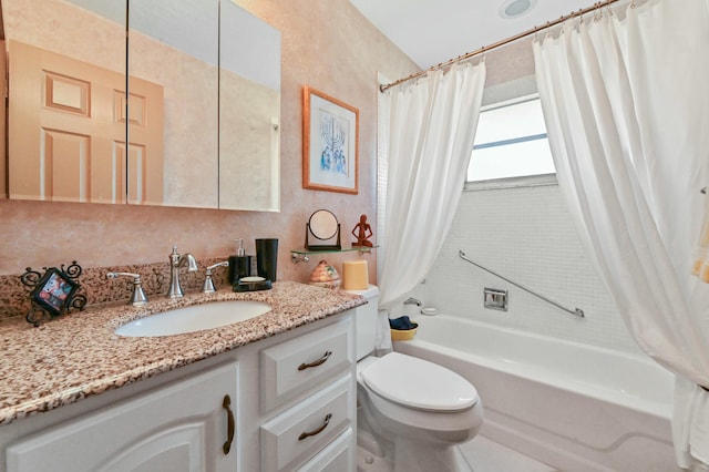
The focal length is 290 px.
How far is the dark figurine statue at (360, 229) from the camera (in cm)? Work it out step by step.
Opposite edges: (361, 214), (362, 247)
Real size ≈ 21.2 cm
Size in pixels = √((362 - 361)² + (247 - 214)²) = 33 px
Depth = focal length × real size / size in pixels = 290 × 21.2 / 33 = 186.3 cm
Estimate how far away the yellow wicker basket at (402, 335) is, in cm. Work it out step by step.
Opposite edges: (390, 333), (416, 333)
Real size ≈ 16.8 cm
Size in pixels = 416 - 390 = 26 px
Depth = focal length × real size / size in pixels = 290 × 16.8 / 26 = 187.4 cm
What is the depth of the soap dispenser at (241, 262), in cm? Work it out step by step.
Opposite edges: (236, 240), (236, 283)
Real size ≈ 18.1 cm
Size in pixels = 283 - 240 = 43 px
Depth = focal length × real size / size in pixels = 290 × 18.1 / 43 = 122.1 cm
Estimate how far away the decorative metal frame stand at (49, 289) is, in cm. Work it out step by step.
Opposite edges: (19, 279), (82, 270)
Real size ≈ 16.8 cm
Size in pixels = √((82 - 19)² + (279 - 270)²) = 64 px
Depth = focal length × real size / size in pixels = 290 × 16.8 / 64 = 76.1 cm
